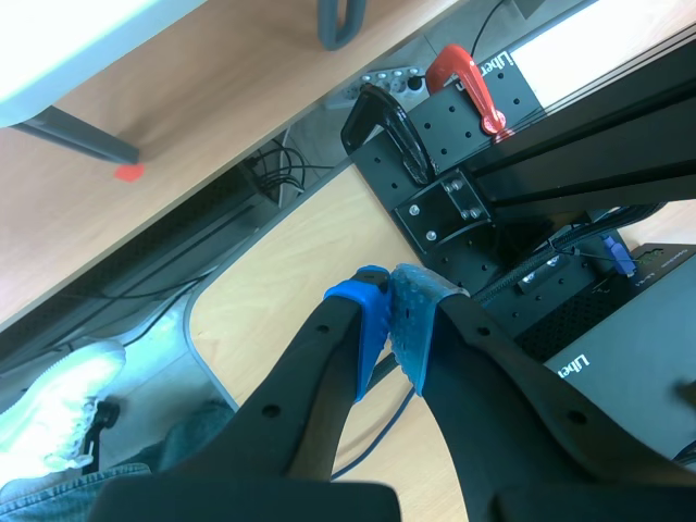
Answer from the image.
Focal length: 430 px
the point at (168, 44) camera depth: 16 in.
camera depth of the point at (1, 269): 17 in.
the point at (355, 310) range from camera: 4 in.
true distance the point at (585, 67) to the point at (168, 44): 17 in.
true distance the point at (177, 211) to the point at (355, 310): 20 in.
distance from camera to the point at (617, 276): 17 in.
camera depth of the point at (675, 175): 7 in.
